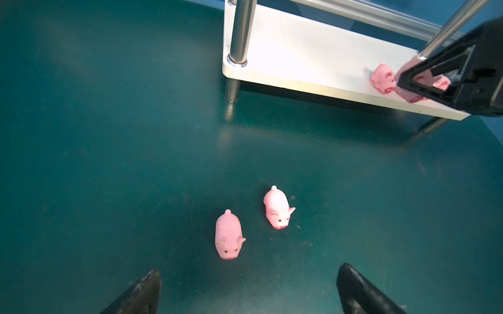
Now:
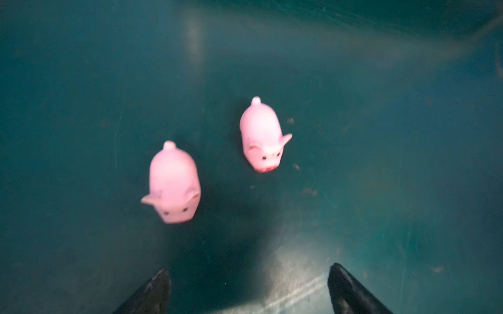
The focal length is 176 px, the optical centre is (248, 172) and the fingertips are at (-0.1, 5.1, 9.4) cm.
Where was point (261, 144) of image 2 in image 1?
[278, 212]
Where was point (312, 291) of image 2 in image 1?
out of view
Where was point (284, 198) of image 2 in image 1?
[291, 247]
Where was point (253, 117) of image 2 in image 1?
[273, 196]
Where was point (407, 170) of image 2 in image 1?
[370, 231]
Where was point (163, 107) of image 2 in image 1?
[218, 188]
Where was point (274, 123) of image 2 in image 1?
[285, 200]
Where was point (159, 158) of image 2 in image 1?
[222, 218]
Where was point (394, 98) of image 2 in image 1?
[356, 184]
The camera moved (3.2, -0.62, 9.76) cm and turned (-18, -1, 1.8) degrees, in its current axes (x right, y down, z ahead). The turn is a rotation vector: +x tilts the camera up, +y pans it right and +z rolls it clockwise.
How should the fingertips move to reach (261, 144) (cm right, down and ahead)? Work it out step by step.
In image 1: (278, 212)
Lens distortion: small
Corrected for the turn = (278, 212) rotated by (18, 1, -1.8) degrees = (281, 155)
Shift in x = 281 - 261 = 20 px
Pixels from centre = 281 - 248 = 33 px
Depth = (focal length * move right - pixels from centre * move ahead) / shift = (176 * 3.2 - 33 * 9.76) / 20 = (563.2 - 322.08) / 20 = 241.12 / 20 = 12.1 cm
Right of the camera = (x - centre x) * depth / focal length = (261 - 248) * 12.1 / 176 = 0.9 cm
Down from the camera = (y - centre y) * depth / focal length = (144 - 172) * 12.1 / 176 = -1.9 cm
From the fingertips = (right, down, depth) - fingertips = (0.9, -1.9, 12.1) - (-0.1, 5.1, 9.4) = (1.0, -7.0, 2.7) cm
Between the fingers? no
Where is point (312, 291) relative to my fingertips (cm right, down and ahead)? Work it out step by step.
In image 1: out of view, so can't triangulate
Depth by eye ≈ 14.0 cm
Right of the camera ≈ 5.2 cm
Down from the camera ≈ 8.8 cm
From the fingertips = (right, down, depth) - fingertips = (5.2, 8.8, 14.0) - (-0.1, 5.1, 9.4) = (5.3, 3.7, 4.6) cm
Between the fingers? no
